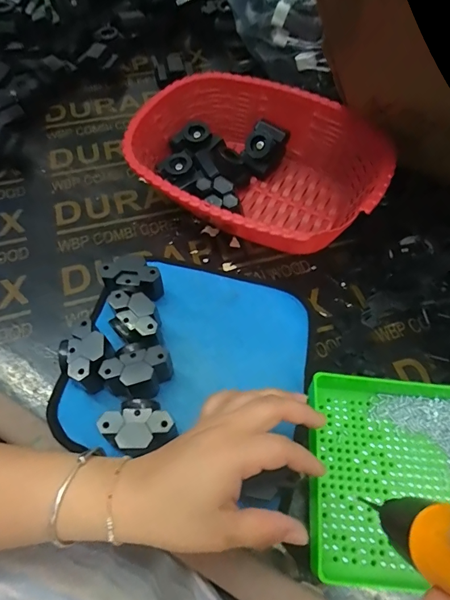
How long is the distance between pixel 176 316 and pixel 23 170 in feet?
0.958

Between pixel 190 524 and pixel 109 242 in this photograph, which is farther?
pixel 109 242

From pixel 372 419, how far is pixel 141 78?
1.947ft

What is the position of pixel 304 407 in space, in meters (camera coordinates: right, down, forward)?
(0.057, 0.077, 0.281)

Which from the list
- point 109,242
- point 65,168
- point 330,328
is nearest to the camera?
point 330,328

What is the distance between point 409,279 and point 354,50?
0.225m

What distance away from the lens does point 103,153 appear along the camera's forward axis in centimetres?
52.2

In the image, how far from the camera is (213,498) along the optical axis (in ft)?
0.741

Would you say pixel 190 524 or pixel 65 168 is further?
pixel 65 168

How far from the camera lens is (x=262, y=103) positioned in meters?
0.465

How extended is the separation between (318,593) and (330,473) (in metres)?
0.082

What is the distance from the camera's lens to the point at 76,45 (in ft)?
1.963

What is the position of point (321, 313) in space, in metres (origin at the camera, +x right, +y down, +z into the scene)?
(0.101, 0.014, 0.408)

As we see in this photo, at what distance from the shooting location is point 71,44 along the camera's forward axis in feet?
1.952

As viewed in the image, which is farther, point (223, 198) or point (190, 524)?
point (223, 198)

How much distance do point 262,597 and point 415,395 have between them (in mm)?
203

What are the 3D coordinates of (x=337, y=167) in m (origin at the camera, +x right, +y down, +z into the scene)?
(0.130, -0.153, 0.455)

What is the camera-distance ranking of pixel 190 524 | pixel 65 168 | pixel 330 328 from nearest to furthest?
1. pixel 190 524
2. pixel 330 328
3. pixel 65 168

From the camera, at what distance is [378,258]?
43.2 centimetres

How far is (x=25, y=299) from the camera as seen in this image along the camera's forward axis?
1.329 feet

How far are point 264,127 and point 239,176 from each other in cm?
6.8

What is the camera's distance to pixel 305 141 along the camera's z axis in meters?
0.476

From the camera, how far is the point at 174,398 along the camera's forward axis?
1.172ft
